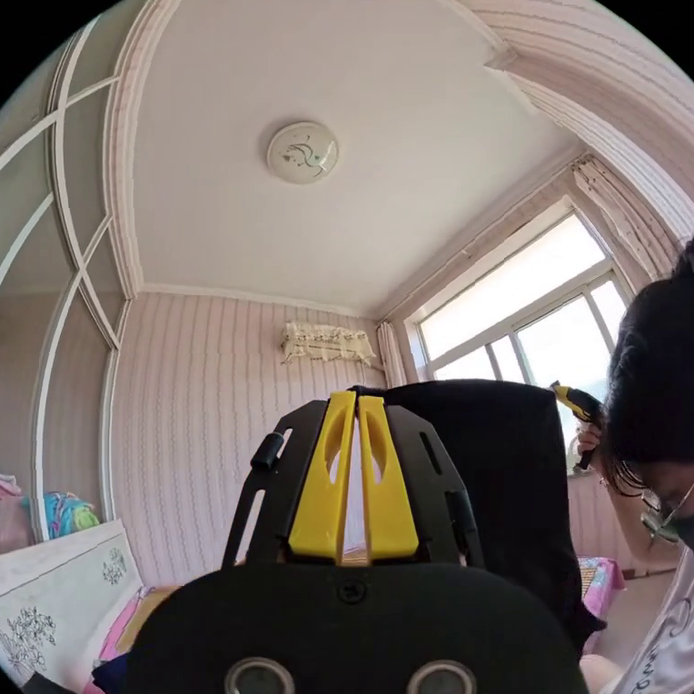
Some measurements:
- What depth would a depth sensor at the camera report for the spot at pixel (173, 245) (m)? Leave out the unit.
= 1.76
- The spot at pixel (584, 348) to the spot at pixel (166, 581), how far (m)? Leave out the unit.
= 3.75
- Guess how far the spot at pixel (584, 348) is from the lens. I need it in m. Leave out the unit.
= 1.54
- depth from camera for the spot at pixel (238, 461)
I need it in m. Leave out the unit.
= 1.80
